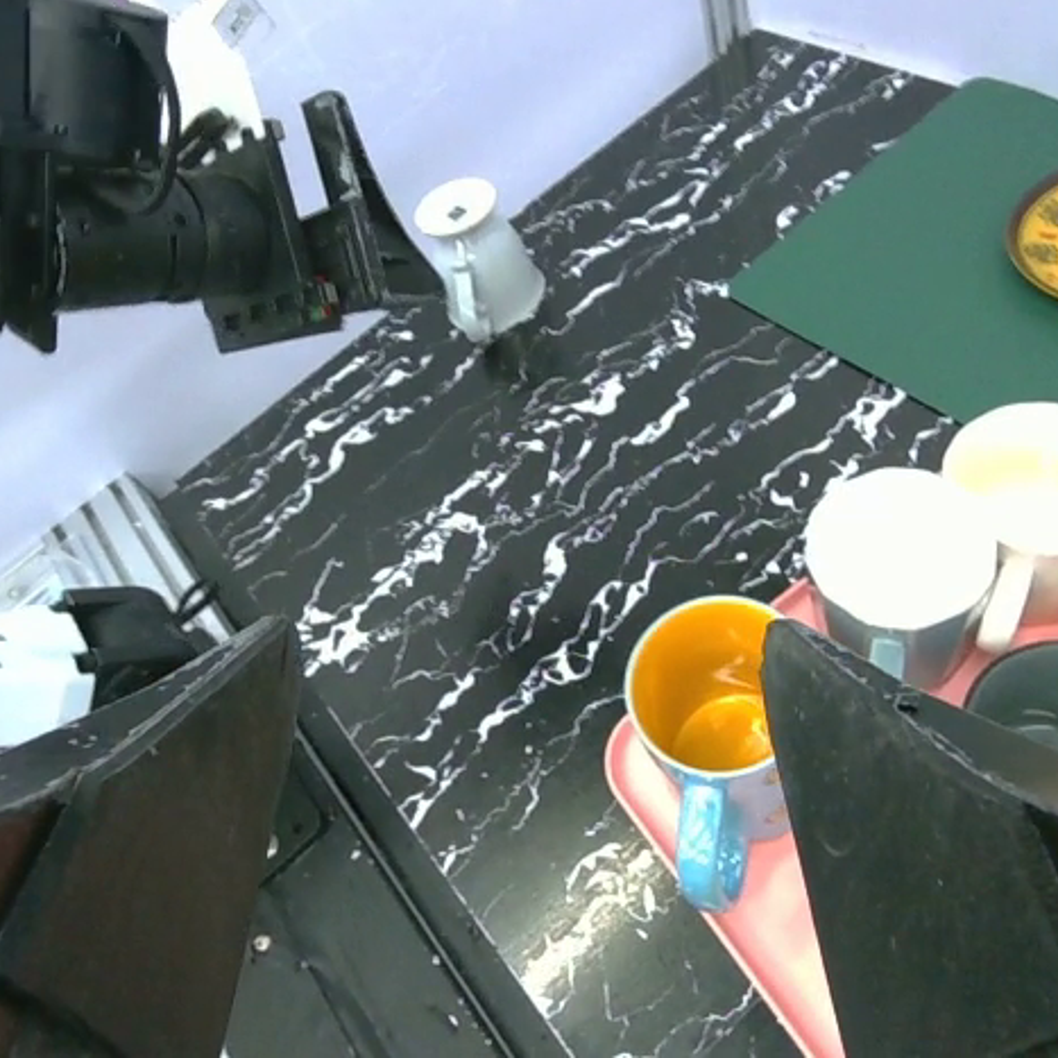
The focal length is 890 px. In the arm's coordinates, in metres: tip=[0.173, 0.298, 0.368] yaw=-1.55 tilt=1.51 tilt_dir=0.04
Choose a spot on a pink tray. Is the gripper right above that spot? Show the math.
Pink tray: at (769, 934)
Going straight down, the gripper lands at: (767, 980)
Offset right in the picture ≈ 0.004 m
Offset up in the picture ≈ 0.021 m
Picture right, in the arm's axes = (cos(yaw), sin(yaw)) = (cos(-1.55), sin(-1.55)) = (0.021, -1.000)
Picture up, in the arm's axes = (-sin(yaw), cos(yaw)) = (1.000, 0.021)
Move = offset right × picture right + offset up × picture up = 0.004 × (0.021, -1.000) + 0.021 × (1.000, 0.021) = (0.021, -0.004) m
Target = tip + move = (0.173, 0.298) + (0.021, -0.004) = (0.194, 0.294) m
Distance to move = √(0.021² + (-0.004)²) = 0.021 m
Lined up (within 0.02 m)? 0.021 ≥ 0.02, so no
